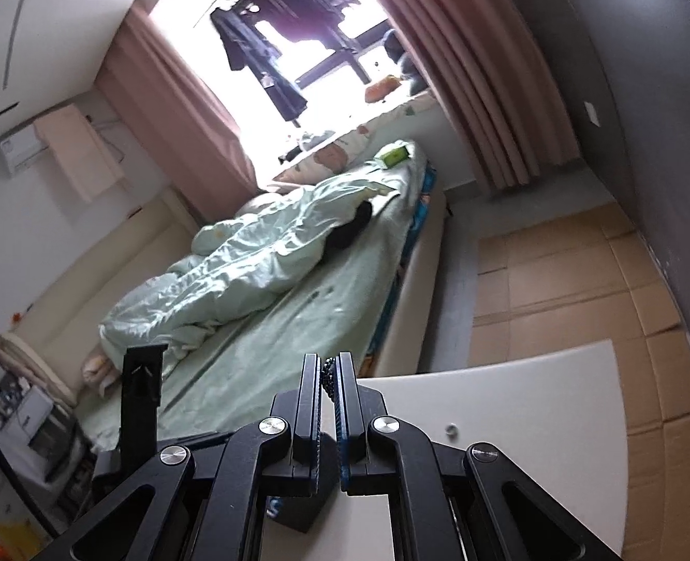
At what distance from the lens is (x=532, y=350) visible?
766mm

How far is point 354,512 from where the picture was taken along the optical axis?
0.271m

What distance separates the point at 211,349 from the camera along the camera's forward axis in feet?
2.822

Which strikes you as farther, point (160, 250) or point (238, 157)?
point (160, 250)

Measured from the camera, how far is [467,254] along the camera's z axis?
129.9 centimetres

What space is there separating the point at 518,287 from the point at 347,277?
2.090ft

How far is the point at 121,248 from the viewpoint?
198.9cm

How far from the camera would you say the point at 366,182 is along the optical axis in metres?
0.894

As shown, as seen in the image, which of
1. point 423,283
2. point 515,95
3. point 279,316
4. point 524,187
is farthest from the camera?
point 524,187

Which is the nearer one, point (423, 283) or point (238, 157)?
point (423, 283)

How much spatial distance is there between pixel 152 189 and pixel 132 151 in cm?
42.4

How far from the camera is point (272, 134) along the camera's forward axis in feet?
8.314

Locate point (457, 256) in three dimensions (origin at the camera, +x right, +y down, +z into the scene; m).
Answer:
(0.492, -0.104, 1.335)

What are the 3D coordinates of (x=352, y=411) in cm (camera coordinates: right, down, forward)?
(0.2, 3.6, 8.3)

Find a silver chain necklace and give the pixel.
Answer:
[328,382]

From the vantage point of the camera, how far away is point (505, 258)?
1127mm

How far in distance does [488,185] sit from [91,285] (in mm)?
2573

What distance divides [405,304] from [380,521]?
652mm
